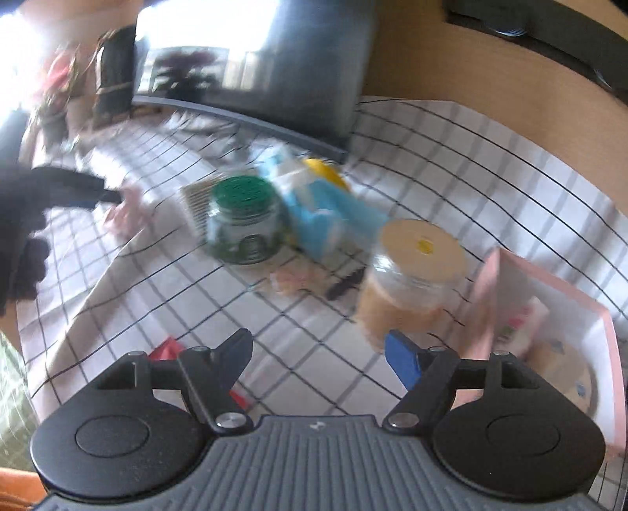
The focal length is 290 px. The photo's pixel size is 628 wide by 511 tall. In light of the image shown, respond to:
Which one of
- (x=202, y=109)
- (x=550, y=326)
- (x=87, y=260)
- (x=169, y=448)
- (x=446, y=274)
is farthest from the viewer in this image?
(x=202, y=109)

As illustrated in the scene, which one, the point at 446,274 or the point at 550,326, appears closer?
the point at 446,274

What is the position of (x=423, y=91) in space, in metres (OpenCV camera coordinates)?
(0.148, -0.235, 0.342)

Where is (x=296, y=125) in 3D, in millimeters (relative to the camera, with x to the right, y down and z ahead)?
(-28, -174, 354)

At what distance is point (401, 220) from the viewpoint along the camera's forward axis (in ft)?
0.764

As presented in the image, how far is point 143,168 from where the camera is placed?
404 mm

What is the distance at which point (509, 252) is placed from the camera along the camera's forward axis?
0.901 ft

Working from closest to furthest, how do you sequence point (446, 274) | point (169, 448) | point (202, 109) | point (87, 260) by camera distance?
point (169, 448)
point (446, 274)
point (87, 260)
point (202, 109)

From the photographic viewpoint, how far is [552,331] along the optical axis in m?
0.240

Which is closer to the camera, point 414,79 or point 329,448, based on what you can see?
point 329,448

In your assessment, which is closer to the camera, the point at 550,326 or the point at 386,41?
the point at 550,326

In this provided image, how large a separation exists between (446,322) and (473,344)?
6.6 cm

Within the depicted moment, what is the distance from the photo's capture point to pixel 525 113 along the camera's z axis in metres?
0.268

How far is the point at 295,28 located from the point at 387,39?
14.2 cm

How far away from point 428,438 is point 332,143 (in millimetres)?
335

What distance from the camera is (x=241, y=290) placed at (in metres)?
0.294

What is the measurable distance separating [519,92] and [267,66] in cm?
34.0

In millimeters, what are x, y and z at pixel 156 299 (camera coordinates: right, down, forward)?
(-172, 44, 272)

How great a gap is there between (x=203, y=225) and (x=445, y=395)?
0.312m

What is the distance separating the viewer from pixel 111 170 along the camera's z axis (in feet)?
1.388

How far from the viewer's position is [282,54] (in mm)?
311

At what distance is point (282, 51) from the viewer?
0.308m

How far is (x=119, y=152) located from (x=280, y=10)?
414 millimetres
